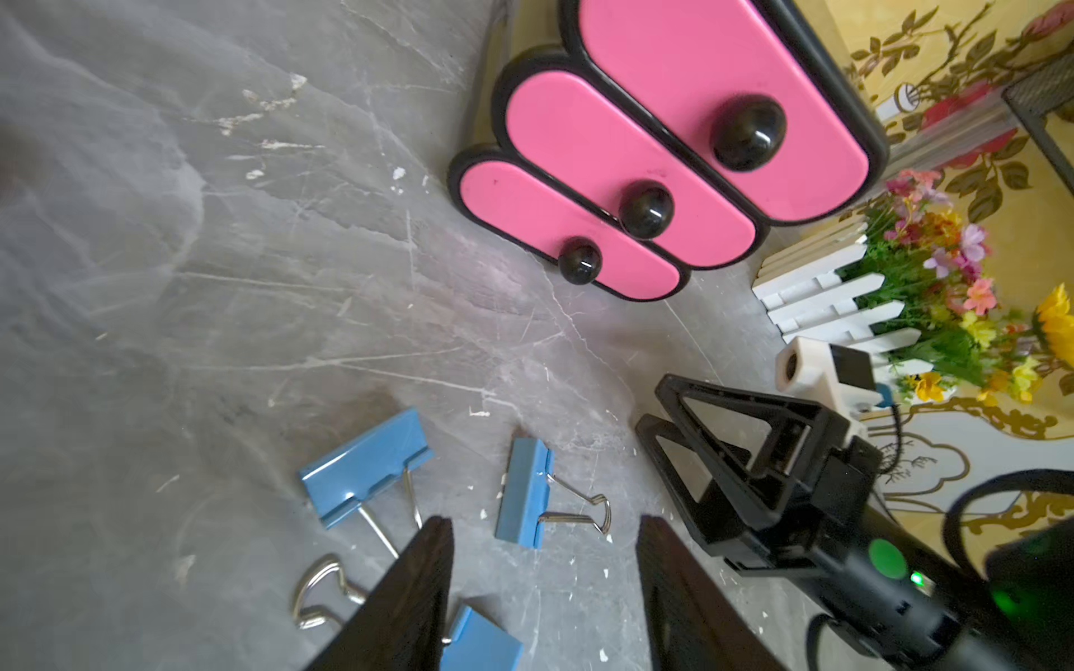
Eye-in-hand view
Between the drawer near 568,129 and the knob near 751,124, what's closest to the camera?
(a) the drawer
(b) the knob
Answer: b
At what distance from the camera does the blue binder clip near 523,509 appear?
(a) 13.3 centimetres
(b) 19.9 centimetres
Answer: b
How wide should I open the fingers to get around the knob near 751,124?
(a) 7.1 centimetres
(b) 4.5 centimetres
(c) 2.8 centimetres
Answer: c
